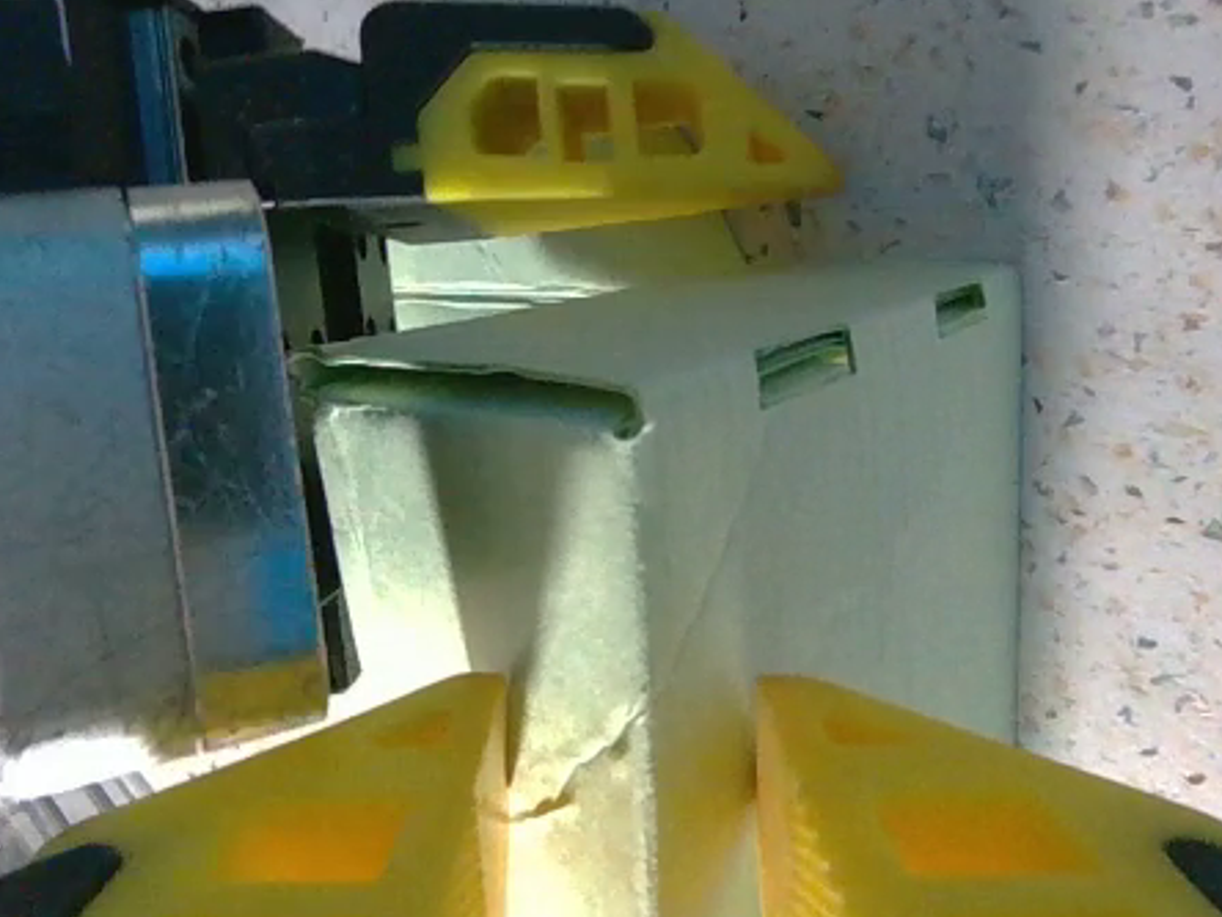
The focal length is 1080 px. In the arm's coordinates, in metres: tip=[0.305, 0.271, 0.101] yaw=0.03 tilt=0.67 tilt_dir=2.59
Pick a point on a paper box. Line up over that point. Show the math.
Paper box: at (642, 499)
Going straight down, the gripper lands at: (633, 731)
Error right in the image ~ 0.006 m
Error up in the image ~ 0.023 m
Image right, in the arm's axes = (cos(yaw), sin(yaw)) = (cos(0.03), sin(0.03)) = (1.000, 0.030)
Image up, in the arm's axes = (-sin(yaw), cos(yaw)) = (-0.030, 1.000)
Move = error right * image right + error up * image up = 0.006 * (1.000, 0.030) + 0.023 * (-0.030, 1.000) = (0.005, 0.023) m
Target = tip + move = (0.305, 0.271) + (0.005, 0.023) = (0.310, 0.294) m
Distance to move = sqrt(0.005**2 + 0.023**2) = 0.024 m
Lined up before moving (within 0.02 m)? 0.024 >= 0.02, so no
